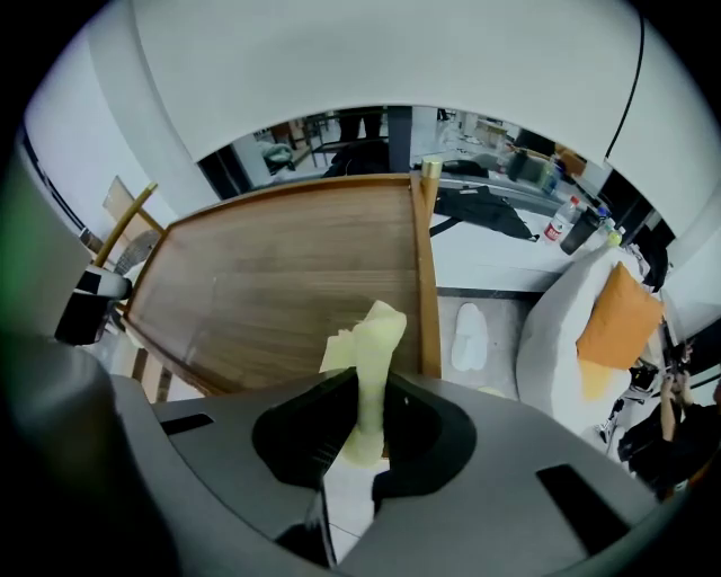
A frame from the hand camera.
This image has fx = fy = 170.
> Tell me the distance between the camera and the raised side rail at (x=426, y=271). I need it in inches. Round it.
About 6 inches
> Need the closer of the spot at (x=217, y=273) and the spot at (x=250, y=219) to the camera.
The spot at (x=217, y=273)
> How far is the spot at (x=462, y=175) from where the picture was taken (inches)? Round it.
About 27 inches
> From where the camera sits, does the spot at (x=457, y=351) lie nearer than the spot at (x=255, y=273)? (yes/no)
No
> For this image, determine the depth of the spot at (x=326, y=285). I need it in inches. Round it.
About 6 inches
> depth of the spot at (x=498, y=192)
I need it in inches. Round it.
About 23 inches
